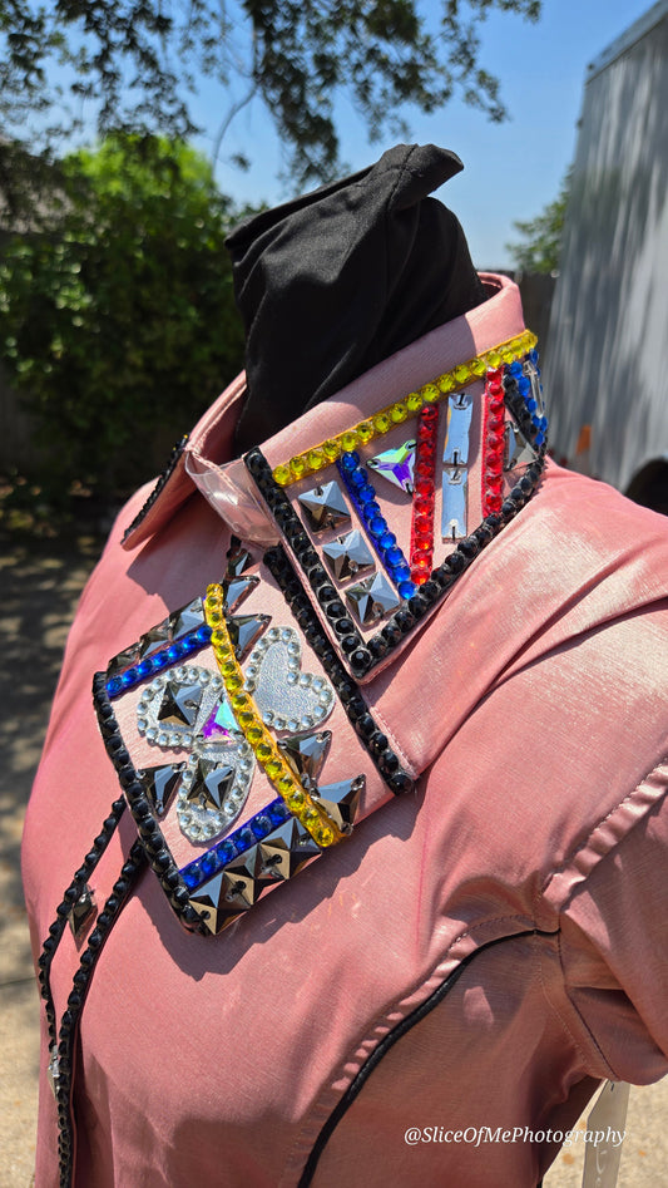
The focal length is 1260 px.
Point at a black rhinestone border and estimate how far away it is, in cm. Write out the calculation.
Location: (339, 675)
Edge pixels: (271, 550), (401, 793)
Apparent size = √((401 − 271)² + (793 − 550)²) = 276 px
True size ≈ 8.8 cm
Depth = focal length × true size ÷ apparent size = 1260 × 8.8 ÷ 276 = 40.2 cm
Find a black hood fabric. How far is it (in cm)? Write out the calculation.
Location: (345, 282)
Edge pixels: (237, 448), (458, 157)
Apparent size = √((458 − 237)² + (448 − 157)²) = 365 px
True size ≈ 13.0 cm
Depth = focal length × true size ÷ apparent size = 1260 × 13.0 ÷ 365 = 44.9 cm
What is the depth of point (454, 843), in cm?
37.6
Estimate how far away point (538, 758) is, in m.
0.367
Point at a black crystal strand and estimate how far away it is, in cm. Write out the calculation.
Location: (65, 911)
Edge pixels: (50, 1041), (120, 798)
Apparent size = √((120 − 50)² + (1041 − 798)²) = 253 px
True size ≈ 9.1 cm
Depth = focal length × true size ÷ apparent size = 1260 × 9.1 ÷ 253 = 45.3 cm
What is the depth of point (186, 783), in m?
0.416
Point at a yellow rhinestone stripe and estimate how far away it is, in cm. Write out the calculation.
Location: (401, 410)
Edge pixels: (276, 481), (534, 335)
Apparent size = √((534 − 276)² + (481 − 335)²) = 296 px
True size ≈ 9.9 cm
Depth = focal length × true size ÷ apparent size = 1260 × 9.9 ÷ 296 = 42.1 cm
